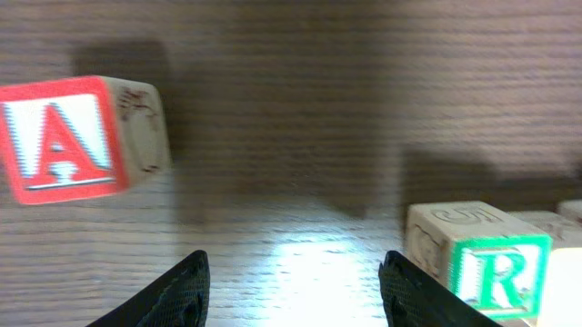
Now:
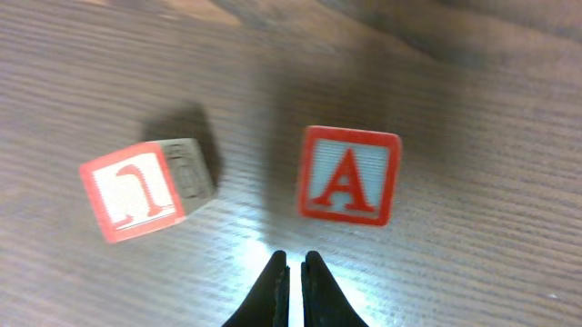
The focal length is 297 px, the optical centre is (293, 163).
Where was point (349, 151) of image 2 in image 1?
[50, 109]
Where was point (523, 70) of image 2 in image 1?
out of view
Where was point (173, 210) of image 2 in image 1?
moved
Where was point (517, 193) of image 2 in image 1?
[318, 115]
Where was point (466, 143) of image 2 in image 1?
[248, 73]
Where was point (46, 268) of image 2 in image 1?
out of view
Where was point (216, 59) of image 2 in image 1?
out of view
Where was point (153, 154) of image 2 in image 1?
moved
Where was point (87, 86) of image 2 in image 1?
out of view
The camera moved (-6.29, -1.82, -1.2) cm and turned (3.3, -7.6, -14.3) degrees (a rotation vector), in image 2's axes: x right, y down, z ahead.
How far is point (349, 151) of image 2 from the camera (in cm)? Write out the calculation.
Same point in image 1: (50, 109)
Lens distortion: small
With the camera's turn undone = (50, 109) rotated by (-3.3, 7.6, 14.3) degrees = (128, 82)
Disparity in x = 128 - 349 = -221 px
Pixels from centre = 128 - 293 = -165 px
Depth = (focal length * move right - pixels from centre * move ahead) / disparity = (297 * (-6.29) - (-165) * (-1.2)) / (-221) = (-1868.13 - 198) / (-221) = -2066.13 / (-221) = 9.3 cm
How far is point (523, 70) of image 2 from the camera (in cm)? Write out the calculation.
Same point in image 1: out of view, so can't triangulate
Depth by eye ≈ 11.1 cm
